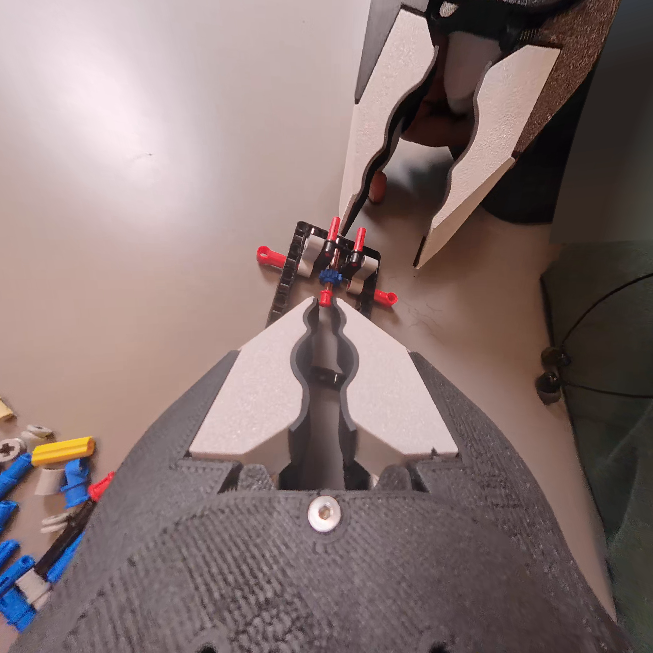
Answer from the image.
| camera-to-pixel <311, 497> distance (mm) | 52 |
| straight-line distance pixel <61, 289> to the blue gear at <328, 276> (mm) | 125 |
| depth excess of pixel <302, 54> over pixel <63, 332> (mm) | 100 |
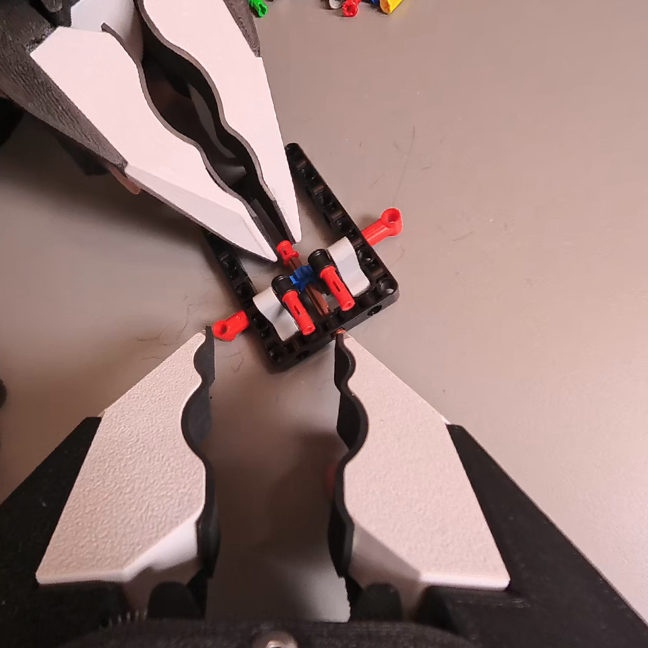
| camera-to-counter at <528, 203> distance (mm) | 168 |
| straight-line distance the counter at <528, 203> to pixel <325, 315> (mm) | 85 |
| depth excess of pixel <353, 201> over pixel <194, 154> (mm) | 35 |
